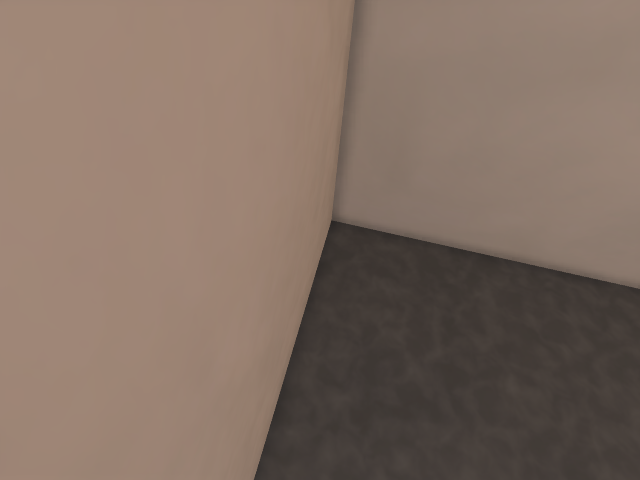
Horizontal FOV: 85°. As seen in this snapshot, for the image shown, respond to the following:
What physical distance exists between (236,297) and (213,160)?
141 mm

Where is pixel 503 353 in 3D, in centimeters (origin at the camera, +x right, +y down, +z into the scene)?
(43.4, 26.8, 82.3)

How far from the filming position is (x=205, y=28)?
0.165m

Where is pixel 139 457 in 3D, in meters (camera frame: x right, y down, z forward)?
(-0.102, 0.123, 0.197)

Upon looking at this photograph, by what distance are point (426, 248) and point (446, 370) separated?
335 mm

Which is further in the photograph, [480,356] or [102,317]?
[480,356]

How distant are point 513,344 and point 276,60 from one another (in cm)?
85.0

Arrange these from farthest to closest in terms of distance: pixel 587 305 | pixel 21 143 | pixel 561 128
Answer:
pixel 587 305, pixel 561 128, pixel 21 143

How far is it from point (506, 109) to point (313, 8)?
46.5cm

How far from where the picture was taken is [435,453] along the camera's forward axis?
0.701 metres

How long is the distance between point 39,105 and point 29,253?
4.2 cm

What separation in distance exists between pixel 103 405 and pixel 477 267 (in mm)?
963

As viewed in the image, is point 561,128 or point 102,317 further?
point 561,128

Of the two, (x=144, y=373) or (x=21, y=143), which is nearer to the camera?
(x=21, y=143)

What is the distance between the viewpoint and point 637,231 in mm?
790

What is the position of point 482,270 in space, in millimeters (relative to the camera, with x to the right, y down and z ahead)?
(445, 84, 953)

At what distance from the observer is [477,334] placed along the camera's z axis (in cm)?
84.8

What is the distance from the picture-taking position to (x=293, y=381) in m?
0.769

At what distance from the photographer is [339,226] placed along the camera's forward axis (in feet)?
3.349

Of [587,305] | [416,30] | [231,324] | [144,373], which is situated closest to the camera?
[144,373]

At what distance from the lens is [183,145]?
17.0 centimetres

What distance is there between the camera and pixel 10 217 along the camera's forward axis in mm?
95

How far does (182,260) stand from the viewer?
0.195 m
